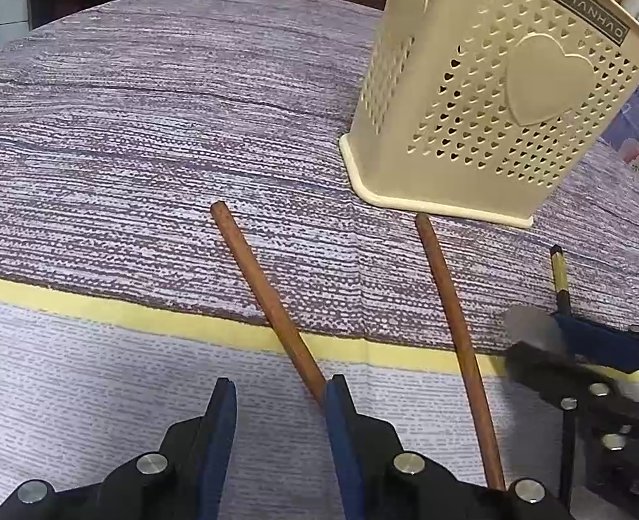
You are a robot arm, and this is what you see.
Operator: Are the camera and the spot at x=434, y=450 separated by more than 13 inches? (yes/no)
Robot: No
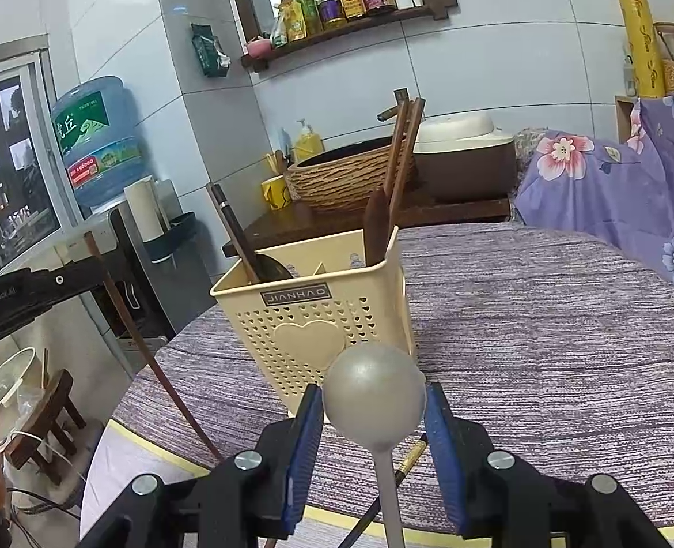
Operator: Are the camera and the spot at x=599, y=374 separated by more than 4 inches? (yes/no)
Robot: Yes
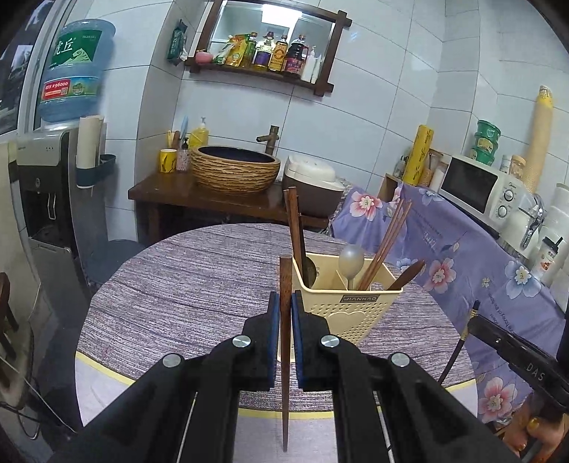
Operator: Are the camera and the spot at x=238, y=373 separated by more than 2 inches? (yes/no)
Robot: Yes
